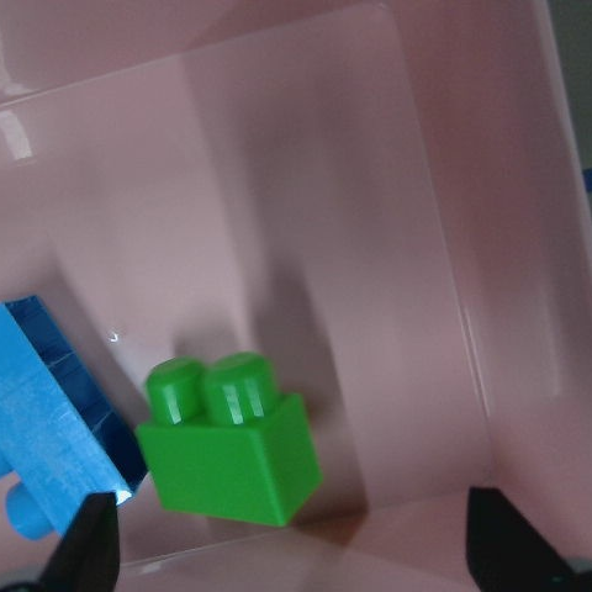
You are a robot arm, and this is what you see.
Suppose you trimmed away the left half of the picture. Would most of the blue block @ 48,426 remain? Format: JSON
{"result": "no"}
To place a caption next to the blue block @ 48,426 outside the gap between the blue block @ 48,426 and the gripper, should it sit to the left or right of the blue block @ 48,426? Format: JSON
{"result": "left"}
